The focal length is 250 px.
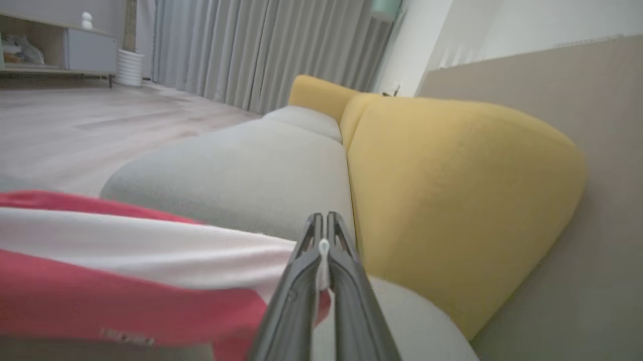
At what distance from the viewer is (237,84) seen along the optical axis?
3.29 m

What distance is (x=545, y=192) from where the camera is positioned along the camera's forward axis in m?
0.41

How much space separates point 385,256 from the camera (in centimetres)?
51.5

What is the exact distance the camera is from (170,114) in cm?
217.8

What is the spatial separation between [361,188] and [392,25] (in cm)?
311.7

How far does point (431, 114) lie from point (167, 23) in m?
3.90

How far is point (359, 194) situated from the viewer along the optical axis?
803 mm

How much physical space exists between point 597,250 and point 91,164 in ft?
5.59

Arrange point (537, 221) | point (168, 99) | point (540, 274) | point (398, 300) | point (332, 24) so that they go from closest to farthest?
point (398, 300) → point (537, 221) → point (540, 274) → point (168, 99) → point (332, 24)

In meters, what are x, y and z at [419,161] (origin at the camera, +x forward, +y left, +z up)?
(0.479, -0.188, 0.077)

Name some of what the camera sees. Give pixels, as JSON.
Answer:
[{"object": "garment", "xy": [100, 295]}]

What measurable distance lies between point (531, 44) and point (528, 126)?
3.381ft

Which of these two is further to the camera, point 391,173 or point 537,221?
point 391,173

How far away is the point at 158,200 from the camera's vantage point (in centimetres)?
48.5

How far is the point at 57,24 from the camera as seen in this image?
67.37 inches

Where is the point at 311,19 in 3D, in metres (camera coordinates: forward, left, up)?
(2.981, 0.131, 2.212)

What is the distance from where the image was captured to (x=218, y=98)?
3.36m

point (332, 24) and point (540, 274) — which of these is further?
point (332, 24)
